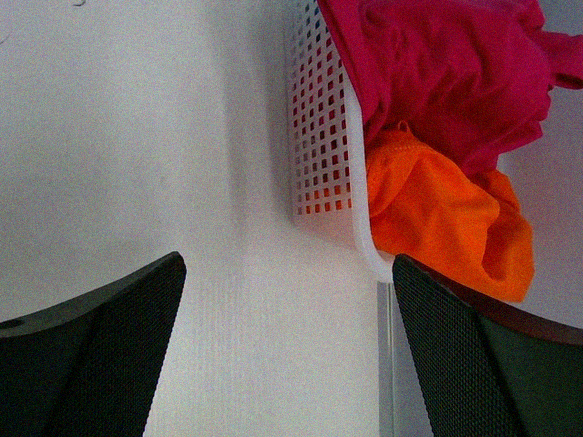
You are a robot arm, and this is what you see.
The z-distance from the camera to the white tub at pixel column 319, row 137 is 10 inches.
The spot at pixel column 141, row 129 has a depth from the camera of 9 inches.
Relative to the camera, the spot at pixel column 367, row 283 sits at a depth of 15 inches.
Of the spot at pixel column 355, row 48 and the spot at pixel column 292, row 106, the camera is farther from the spot at pixel column 292, row 106.
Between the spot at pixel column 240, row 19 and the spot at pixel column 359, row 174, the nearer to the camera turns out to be the spot at pixel column 359, row 174.
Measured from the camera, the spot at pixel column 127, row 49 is 9 inches away.
